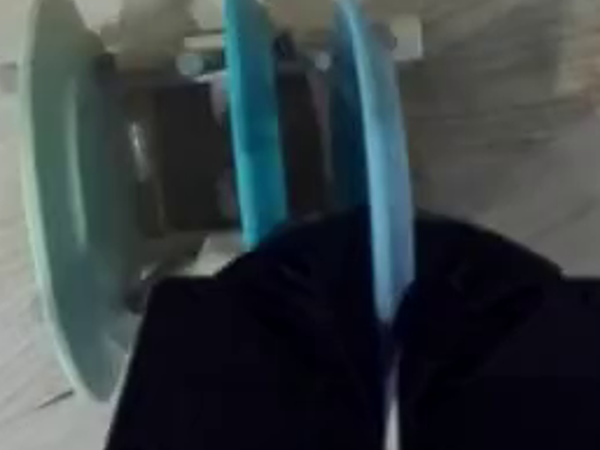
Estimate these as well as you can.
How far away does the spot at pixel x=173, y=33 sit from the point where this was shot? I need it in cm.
30.1 centimeters
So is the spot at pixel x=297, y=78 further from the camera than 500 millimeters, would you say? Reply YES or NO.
NO
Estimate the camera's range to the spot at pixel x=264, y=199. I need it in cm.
19.6 centimeters
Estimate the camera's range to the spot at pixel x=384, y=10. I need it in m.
0.291 meters
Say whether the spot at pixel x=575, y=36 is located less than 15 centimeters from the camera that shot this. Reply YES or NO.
NO
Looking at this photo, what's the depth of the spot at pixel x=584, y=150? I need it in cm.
29.3 centimeters
